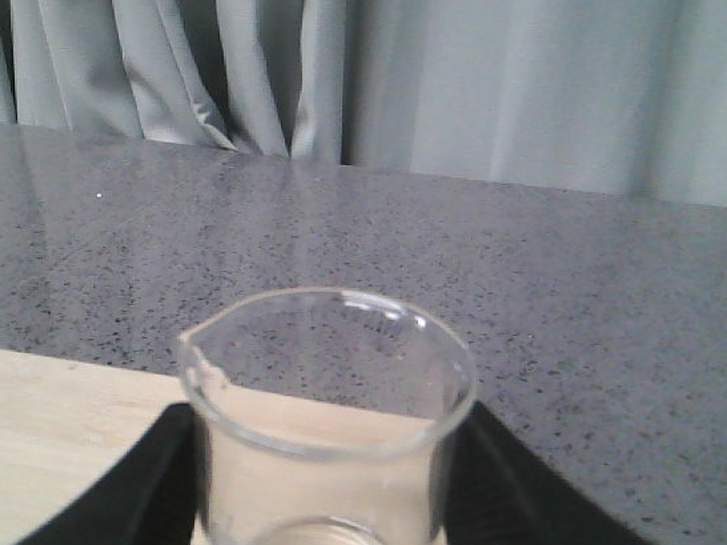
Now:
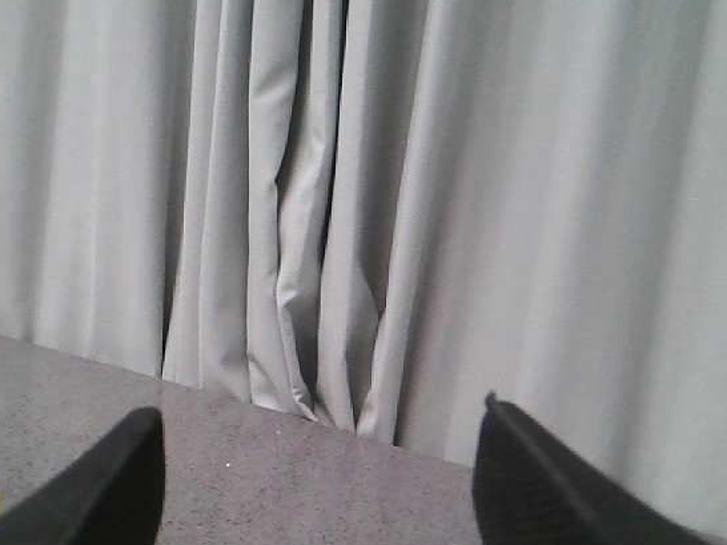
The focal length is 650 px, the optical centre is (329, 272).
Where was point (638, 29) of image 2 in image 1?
out of view
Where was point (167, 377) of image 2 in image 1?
[24, 121]
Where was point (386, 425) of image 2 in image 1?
[329, 135]
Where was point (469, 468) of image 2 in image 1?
[445, 177]
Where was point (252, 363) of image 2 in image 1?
[135, 83]
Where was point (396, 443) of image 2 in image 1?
[345, 161]
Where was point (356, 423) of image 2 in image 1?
[288, 143]
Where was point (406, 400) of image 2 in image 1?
[354, 103]
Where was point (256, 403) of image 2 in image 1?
[150, 137]
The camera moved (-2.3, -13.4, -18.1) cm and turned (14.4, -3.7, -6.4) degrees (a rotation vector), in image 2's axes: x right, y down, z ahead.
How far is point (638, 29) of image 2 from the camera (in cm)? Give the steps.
Same point in image 1: out of view, so can't triangulate
Estimated depth ≈ 56.8 cm
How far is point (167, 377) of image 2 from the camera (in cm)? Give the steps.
Same point in image 1: (24, 121)
Lens distortion: small
Without the rotation = (24, 121) rotated by (-14.4, 3.7, 6.4) degrees = (91, 260)
Shift in y = 260 - 377 = -117 px
Pixels from centre = 260 - 272 = -12 px
Depth = (focal length · move down - pixels from centre · move ahead) / shift = (650 · (-13.4) - (-12) · (-18.1)) / (-117) = (-8710 - 217.2) / (-117) = -8927.2 / (-117) = 76.3 cm
